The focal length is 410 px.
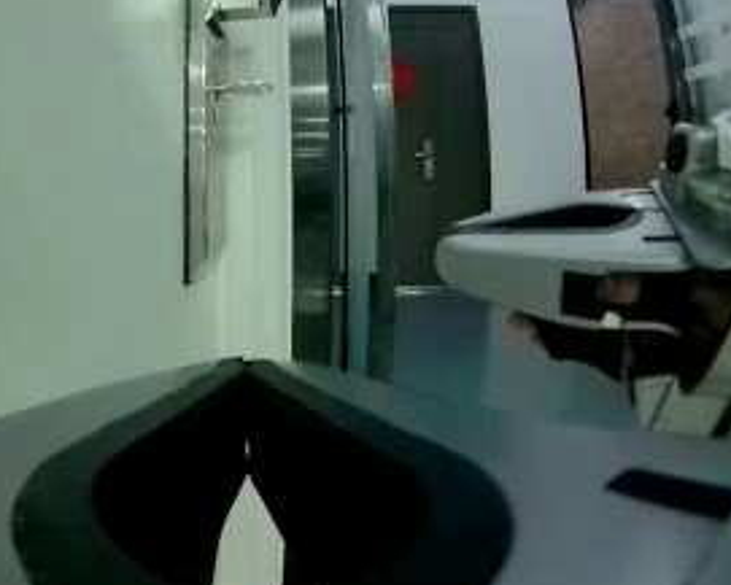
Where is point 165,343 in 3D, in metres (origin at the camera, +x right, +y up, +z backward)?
(-0.114, -0.036, -0.228)

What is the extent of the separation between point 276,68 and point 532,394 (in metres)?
1.785

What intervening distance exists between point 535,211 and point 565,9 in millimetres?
3627

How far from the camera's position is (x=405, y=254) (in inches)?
115.02

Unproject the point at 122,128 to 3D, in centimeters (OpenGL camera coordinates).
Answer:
(-10.6, 6.9, -14.8)

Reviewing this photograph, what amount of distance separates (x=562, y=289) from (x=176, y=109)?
0.723 feet

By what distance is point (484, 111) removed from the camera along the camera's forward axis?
2767 millimetres

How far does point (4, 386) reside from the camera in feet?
0.302

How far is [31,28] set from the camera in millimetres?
76

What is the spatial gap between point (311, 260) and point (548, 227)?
1.513 ft

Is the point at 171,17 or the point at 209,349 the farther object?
the point at 209,349

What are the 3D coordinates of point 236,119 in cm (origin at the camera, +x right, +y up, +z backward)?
(-10.2, 13.9, -29.9)

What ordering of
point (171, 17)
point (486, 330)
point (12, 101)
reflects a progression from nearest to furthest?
point (12, 101) → point (171, 17) → point (486, 330)

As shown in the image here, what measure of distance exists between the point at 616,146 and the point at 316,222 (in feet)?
11.010

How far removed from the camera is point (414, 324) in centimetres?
250.9

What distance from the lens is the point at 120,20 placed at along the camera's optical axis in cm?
12.7

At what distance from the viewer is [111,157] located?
142mm

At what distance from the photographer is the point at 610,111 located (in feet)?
9.823

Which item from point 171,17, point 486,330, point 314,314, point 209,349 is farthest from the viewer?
point 486,330

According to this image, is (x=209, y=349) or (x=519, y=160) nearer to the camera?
(x=209, y=349)

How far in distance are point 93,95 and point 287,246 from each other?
301 millimetres

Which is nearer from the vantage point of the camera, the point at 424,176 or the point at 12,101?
the point at 12,101

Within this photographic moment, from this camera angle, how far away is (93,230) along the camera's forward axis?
136 mm
